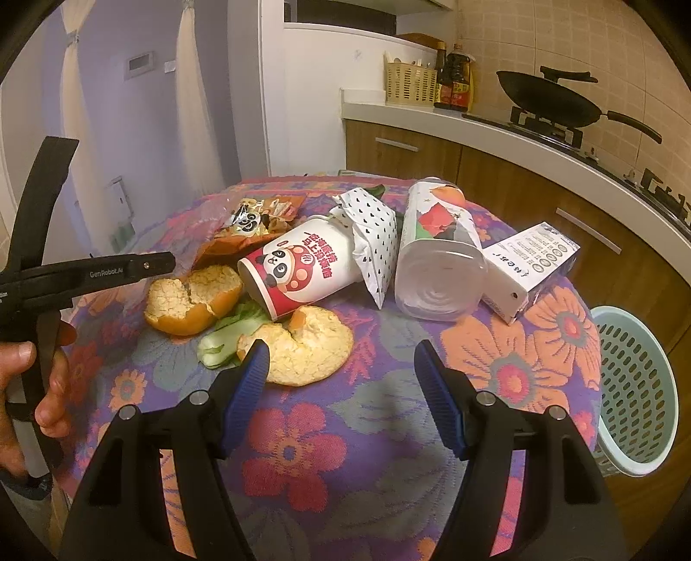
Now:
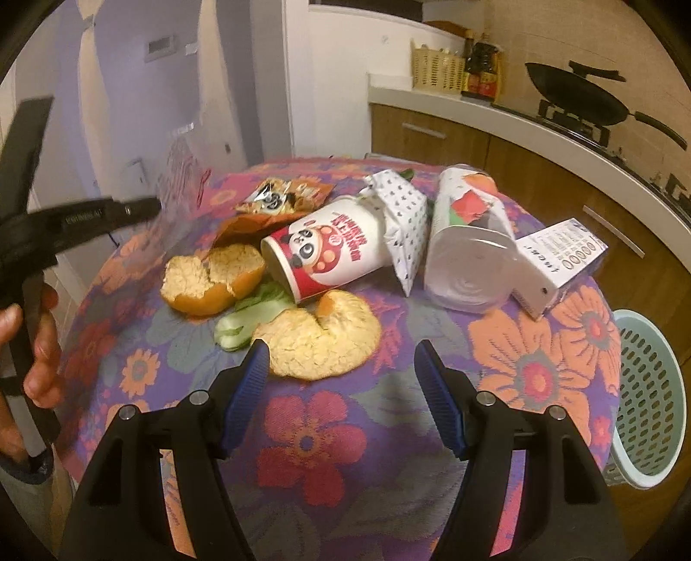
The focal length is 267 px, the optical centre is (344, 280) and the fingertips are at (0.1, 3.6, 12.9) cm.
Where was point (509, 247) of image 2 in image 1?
[476, 256]
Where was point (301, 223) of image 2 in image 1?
[274, 244]
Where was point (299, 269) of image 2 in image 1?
[273, 288]
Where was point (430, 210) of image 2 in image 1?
[400, 224]
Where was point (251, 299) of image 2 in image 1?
[230, 318]
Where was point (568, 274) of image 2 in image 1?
[539, 277]
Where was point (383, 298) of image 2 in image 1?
[356, 312]
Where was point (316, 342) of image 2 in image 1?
[294, 355]
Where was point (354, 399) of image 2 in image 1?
[331, 409]
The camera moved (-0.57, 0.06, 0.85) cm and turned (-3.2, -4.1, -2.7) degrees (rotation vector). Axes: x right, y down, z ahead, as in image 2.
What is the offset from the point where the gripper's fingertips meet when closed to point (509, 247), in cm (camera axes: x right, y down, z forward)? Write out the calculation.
In image 1: (476, 256)
Lens distortion: too large to triangulate
Depth ≈ 13.9 cm
Right of the camera ≈ 10.0 cm
Down from the camera ≈ -2.0 cm
From the fingertips = (right, down, depth) - fingertips = (10.0, -2.0, 13.9) - (0.1, 3.6, 12.9) = (9.9, -5.6, 1.0) cm
Would closing now pinch that exact spot? no
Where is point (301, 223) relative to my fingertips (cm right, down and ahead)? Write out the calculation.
In image 1: (274, 244)
Lens distortion: small
Without the rotation = (274, 244) rotated by (3.2, 4.1, 2.7) degrees = (296, 227)
Shift in x = 296 - 301 = -5 px, too small to triangulate
Depth ≈ 17.6 cm
Right of the camera ≈ -2.9 cm
Down from the camera ≈ -3.9 cm
From the fingertips = (right, down, depth) - fingertips = (-2.9, -3.9, 17.6) - (0.1, 3.6, 12.9) = (-3.0, -7.5, 4.7) cm
Would closing now pinch that exact spot? no
